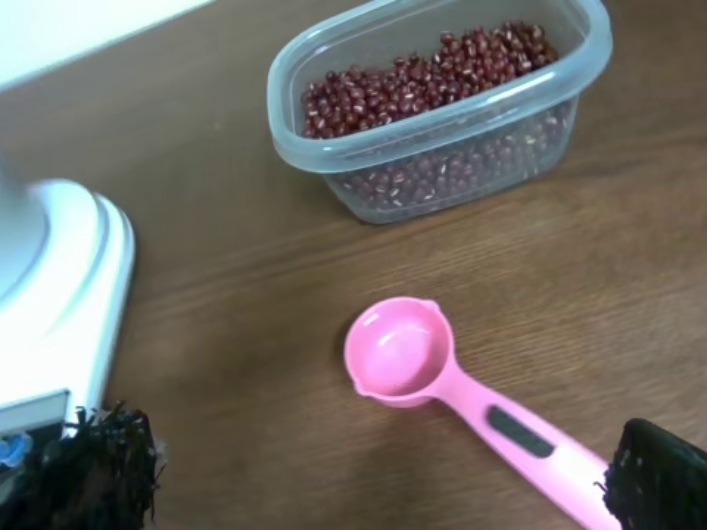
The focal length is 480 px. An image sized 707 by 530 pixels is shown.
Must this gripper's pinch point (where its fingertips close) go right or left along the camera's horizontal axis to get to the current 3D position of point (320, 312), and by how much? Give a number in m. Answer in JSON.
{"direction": "left", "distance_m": 0.024}

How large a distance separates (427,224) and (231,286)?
0.391 feet

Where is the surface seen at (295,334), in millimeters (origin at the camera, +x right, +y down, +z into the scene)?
(-29, 36, 250)

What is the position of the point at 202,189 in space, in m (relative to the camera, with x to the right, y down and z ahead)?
(-0.106, -0.054, 0.349)

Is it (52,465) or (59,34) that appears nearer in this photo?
(52,465)

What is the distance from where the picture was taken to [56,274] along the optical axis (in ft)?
0.933

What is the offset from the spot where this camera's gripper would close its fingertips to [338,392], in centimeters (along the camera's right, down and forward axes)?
(-1.4, 2.5, 13.0)

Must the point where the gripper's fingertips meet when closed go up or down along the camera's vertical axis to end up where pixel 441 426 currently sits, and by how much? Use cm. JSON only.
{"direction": "down", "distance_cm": 3.3}

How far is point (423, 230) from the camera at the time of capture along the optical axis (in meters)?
0.261

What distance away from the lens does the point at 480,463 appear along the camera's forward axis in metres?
0.186

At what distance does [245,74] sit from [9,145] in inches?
10.26

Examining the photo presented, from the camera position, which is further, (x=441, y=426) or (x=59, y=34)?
(x=59, y=34)

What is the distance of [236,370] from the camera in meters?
0.250

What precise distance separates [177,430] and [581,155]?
0.255 m

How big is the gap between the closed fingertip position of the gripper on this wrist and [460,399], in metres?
0.094

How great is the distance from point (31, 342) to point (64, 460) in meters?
0.235

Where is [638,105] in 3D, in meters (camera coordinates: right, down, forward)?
(0.163, -0.091, 0.259)

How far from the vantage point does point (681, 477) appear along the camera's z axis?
7.1 cm

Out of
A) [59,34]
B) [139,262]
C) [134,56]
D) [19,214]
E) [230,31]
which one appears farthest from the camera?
[59,34]

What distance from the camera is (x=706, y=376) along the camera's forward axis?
174 millimetres

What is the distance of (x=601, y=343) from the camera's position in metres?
0.194

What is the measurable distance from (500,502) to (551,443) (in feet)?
0.103

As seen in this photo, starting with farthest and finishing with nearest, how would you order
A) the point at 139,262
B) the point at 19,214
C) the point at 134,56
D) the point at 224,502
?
the point at 134,56
the point at 139,262
the point at 19,214
the point at 224,502

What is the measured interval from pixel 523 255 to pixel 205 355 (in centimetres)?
17.4

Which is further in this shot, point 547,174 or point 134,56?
point 134,56

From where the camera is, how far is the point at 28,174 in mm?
449

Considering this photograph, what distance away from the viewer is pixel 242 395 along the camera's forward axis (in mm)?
241
